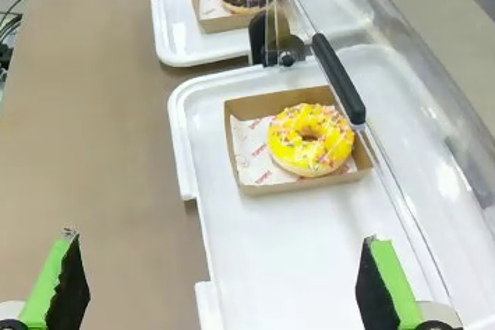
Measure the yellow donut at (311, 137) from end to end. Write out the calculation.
Real size ≈ 9.1 cm
Edges: (268, 139), (353, 139)
Apparent size = 353 - 268 = 85 px
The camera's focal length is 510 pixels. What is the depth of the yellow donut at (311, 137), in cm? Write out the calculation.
Depth = focal length * real size / apparent size = 510 * 9.1 / 85 = 54.6 cm
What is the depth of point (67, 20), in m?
0.844
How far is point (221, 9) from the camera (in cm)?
77.5
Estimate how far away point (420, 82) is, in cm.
38.0
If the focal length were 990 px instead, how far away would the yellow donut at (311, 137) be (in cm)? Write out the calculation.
Depth = focal length * real size / apparent size = 990 * 9.1 / 85 = 106.0 cm
